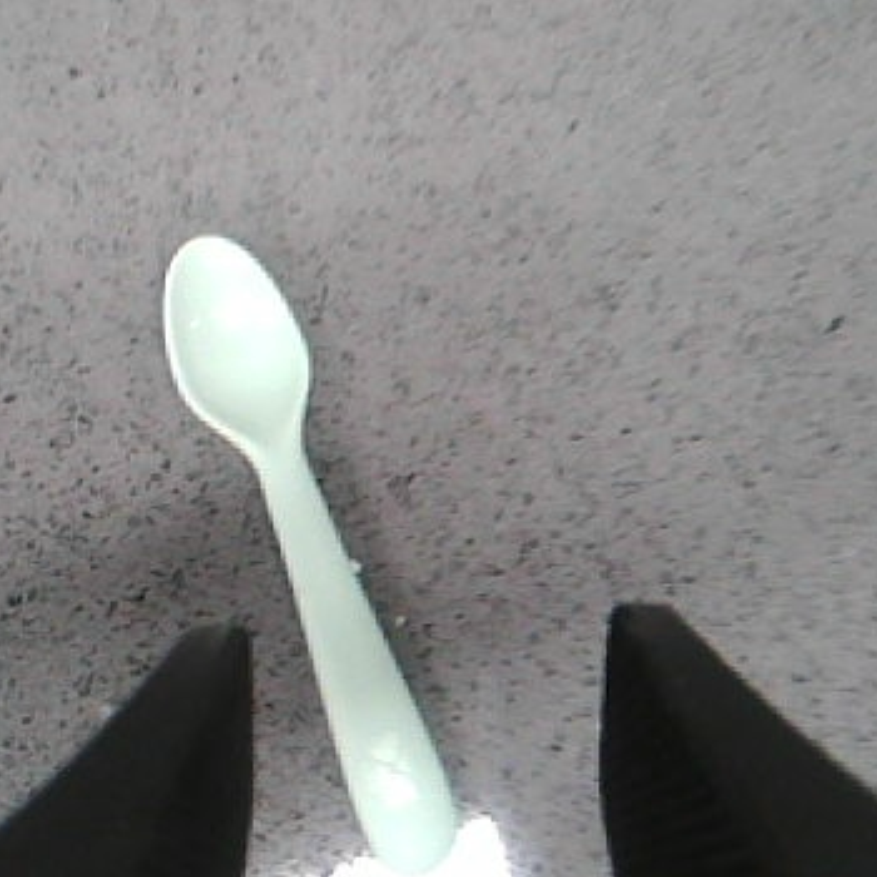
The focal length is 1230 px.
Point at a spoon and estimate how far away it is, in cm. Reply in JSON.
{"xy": [236, 349], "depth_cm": 30.0}
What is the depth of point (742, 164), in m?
0.337
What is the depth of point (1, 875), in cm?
7.5
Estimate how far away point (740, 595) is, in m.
0.308
